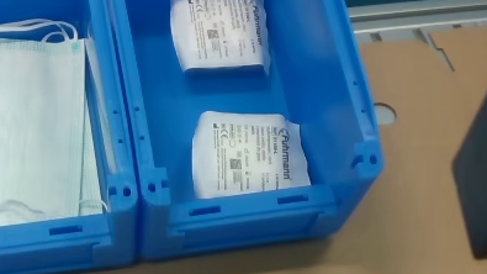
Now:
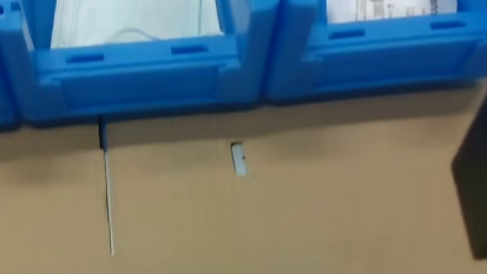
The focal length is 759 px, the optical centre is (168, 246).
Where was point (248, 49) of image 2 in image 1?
[116, 233]
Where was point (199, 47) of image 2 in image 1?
[74, 227]
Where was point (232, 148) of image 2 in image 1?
out of view
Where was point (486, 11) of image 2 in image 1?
[326, 184]
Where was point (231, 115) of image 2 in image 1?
[111, 273]
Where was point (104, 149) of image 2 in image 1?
out of view
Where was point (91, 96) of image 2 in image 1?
out of view
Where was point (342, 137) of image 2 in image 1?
out of view
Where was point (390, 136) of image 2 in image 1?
out of view
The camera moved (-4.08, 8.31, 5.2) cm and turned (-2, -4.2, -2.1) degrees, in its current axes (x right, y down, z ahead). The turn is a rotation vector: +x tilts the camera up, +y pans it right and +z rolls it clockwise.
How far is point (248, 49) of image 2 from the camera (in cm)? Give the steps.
Match in image 1: (116, 233)
Lens distortion: small
Without the rotation = (116, 233) rotated by (2, 4.2, 2.1) degrees = (173, 206)
Disparity in y = 206 - 49 = 157 px
Pixels from centre = 206 - 246 = -40 px
Depth = (focal length · move down - pixels from centre · move ahead) / disparity = (759 · 8.31 - (-40) · 5.2) / 157 = (6307.29 - (-208)) / 157 = 6515.29 / 157 = 41.5 cm
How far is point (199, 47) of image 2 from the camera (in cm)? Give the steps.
Match in image 1: (74, 227)
Lens distortion: small
Without the rotation = (74, 227) rotated by (2, 4.2, 2.1) degrees = (131, 198)
Disparity in y = 198 - 47 = 151 px
Pixels from centre = 198 - 246 = -48 px
Depth = (focal length · move down - pixels from centre · move ahead) / disparity = (759 · 8.31 - (-48) · 5.2) / 151 = (6307.29 - (-249.6)) / 151 = 6556.89 / 151 = 43.4 cm
